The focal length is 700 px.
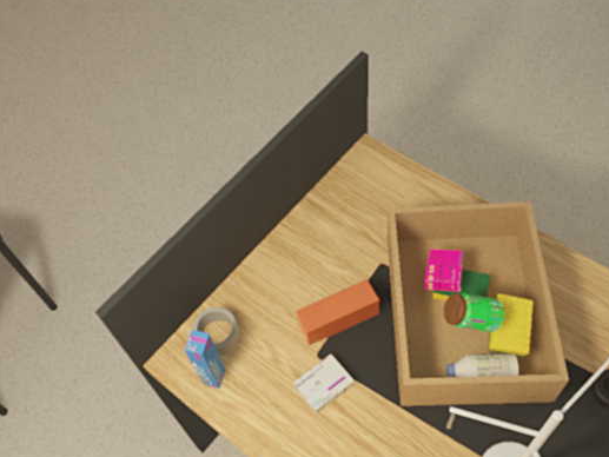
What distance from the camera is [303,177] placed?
5.415 feet

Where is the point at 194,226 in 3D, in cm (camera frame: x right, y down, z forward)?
(-21.6, -0.3, 137.8)

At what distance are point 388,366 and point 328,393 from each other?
0.472ft

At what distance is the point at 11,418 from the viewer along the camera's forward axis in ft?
7.155

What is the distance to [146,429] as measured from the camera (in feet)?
6.996

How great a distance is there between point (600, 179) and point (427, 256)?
3.965 feet

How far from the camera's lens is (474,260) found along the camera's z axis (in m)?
1.581

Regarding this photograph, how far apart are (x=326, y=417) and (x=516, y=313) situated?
431 millimetres

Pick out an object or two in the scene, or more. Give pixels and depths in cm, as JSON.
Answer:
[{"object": "jar", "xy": [474, 312], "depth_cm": 133.3}, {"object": "box", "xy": [444, 270], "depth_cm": 149.5}, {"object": "sponge", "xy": [512, 326], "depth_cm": 138.8}]

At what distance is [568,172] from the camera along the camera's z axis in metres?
2.532

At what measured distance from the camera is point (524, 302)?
1.408m

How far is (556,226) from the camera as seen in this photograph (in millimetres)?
2416

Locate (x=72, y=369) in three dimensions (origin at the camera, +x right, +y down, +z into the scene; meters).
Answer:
(-0.759, 0.460, 2.258)

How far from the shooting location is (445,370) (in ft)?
4.749

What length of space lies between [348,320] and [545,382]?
40.7 centimetres
